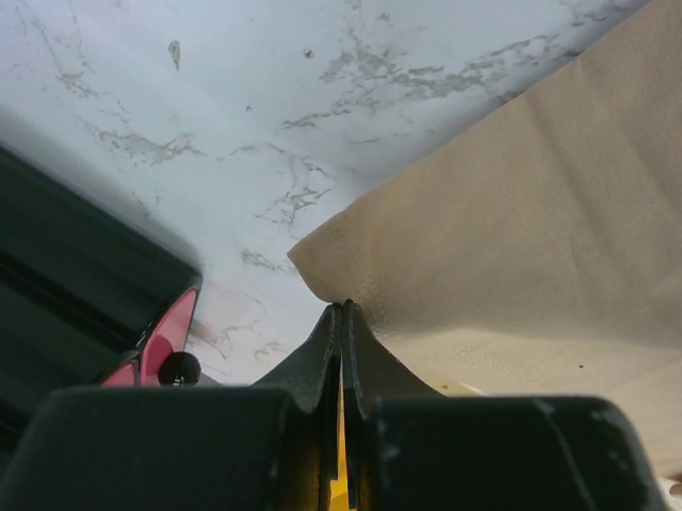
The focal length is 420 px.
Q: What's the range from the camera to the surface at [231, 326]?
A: It's roughly 12.1 inches from the lens.
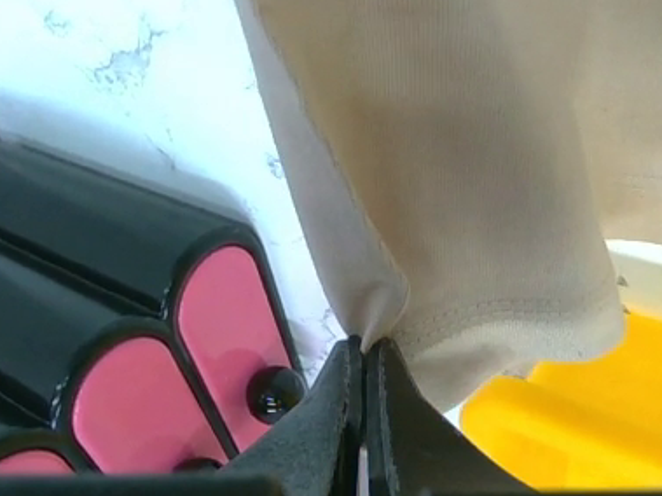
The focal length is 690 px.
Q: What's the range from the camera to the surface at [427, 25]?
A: It's roughly 6.3 inches from the lens.
